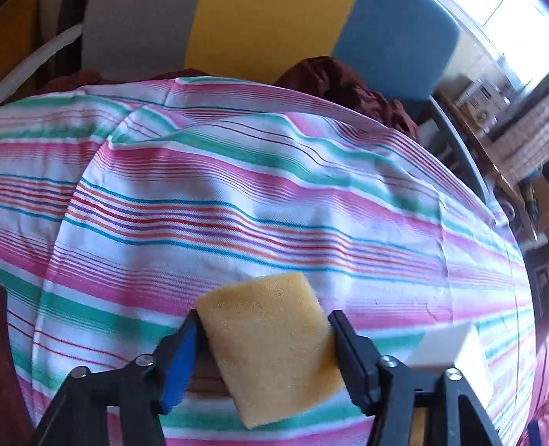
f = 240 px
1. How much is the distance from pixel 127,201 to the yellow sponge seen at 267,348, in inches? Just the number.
5.0
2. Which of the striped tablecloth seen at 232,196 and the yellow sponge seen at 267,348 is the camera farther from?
striped tablecloth
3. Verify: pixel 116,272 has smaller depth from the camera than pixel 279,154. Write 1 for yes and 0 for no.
1
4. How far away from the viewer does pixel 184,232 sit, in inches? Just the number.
5.3
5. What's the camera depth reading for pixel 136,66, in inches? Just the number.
20.1
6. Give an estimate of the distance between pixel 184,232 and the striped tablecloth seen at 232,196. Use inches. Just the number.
1.5
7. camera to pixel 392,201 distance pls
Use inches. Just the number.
8.6
